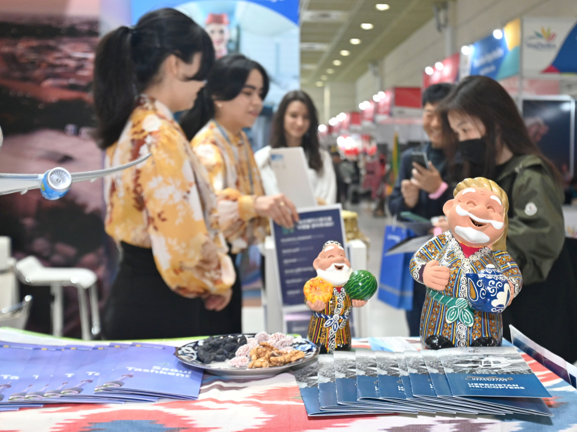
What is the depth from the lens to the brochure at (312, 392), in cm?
101.2
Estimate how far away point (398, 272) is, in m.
2.246
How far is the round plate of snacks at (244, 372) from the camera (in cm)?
112.2
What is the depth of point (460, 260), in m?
1.097
